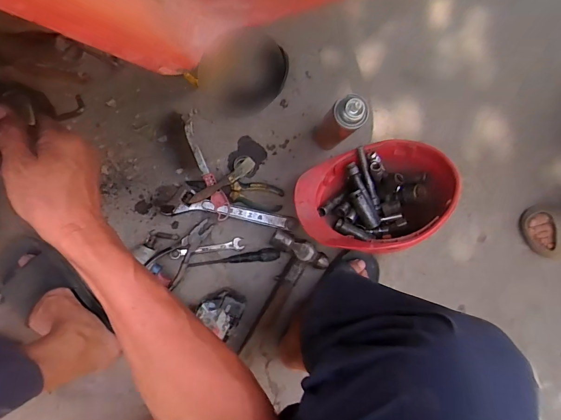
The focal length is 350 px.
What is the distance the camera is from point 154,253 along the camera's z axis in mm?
655

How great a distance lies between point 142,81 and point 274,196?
1.144 ft

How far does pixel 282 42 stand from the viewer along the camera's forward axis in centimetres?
71.8

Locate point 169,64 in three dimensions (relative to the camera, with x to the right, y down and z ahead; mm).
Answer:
(-51, -67, 164)

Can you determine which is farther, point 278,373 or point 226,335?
point 278,373

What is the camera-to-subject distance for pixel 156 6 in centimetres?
13.9

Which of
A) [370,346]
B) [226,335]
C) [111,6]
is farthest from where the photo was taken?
[226,335]

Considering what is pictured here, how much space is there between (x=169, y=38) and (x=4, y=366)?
20.46 inches

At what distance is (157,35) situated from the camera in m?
0.149

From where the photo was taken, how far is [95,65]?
0.688 metres

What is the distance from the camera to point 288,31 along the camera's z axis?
718mm

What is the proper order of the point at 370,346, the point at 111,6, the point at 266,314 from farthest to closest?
the point at 266,314 > the point at 370,346 > the point at 111,6

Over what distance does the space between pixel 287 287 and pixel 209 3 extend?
61.0cm

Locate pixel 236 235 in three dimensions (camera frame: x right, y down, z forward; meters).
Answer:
(-0.091, 0.052, 0.728)

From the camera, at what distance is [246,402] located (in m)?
0.314

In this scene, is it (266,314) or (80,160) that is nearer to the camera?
(80,160)

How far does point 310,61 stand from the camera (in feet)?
2.447

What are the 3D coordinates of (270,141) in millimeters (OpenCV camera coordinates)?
(-21, -144, 741)

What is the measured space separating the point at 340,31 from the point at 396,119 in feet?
0.727

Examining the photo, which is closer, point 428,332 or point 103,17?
point 103,17

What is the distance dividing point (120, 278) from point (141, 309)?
3.4 cm

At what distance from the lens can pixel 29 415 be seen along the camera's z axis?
648mm

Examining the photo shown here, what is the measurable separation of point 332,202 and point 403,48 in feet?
1.297
